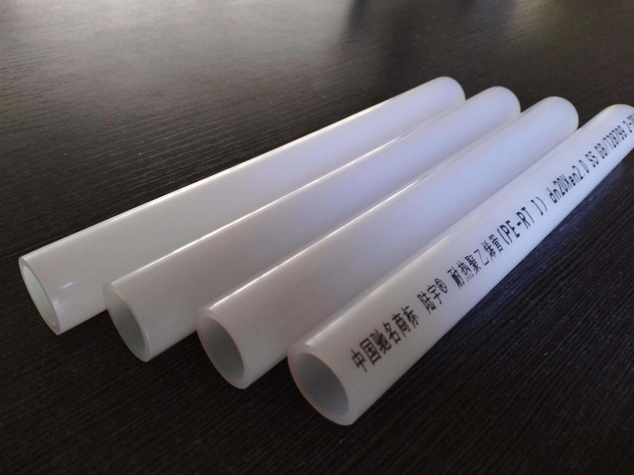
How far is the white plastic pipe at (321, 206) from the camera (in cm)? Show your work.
Edges: (114, 324), (519, 112)
Physical span: about 14.8 cm
Apparent span = sqrt((519 - 114)^2 + (324 - 112)^2) = 457 px
Focal length: about 480 px
Distance = focal length * physical span / apparent span = 480 * 14.8 / 457 = 15.5 cm
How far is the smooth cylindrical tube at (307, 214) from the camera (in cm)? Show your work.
Edges: (113, 322), (519, 112)
Physical span: about 14.8 cm
Apparent span = sqrt((519 - 113)^2 + (322 - 112)^2) = 457 px
Distance = focal length * physical span / apparent span = 480 * 14.8 / 457 = 15.5 cm
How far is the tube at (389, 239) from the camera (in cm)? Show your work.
Edges: (210, 361), (564, 98)
Physical span: about 14.0 cm
Apparent span = sqrt((564 - 210)^2 + (361 - 98)^2) = 441 px
Distance = focal length * physical span / apparent span = 480 * 14.0 / 441 = 15.2 cm
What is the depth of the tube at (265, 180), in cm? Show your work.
Edges: (33, 300), (458, 85)
Physical span: about 15.8 cm
Apparent span = sqrt((458 - 33)^2 + (300 - 85)^2) = 476 px
Distance = focal length * physical span / apparent span = 480 * 15.8 / 476 = 15.9 cm
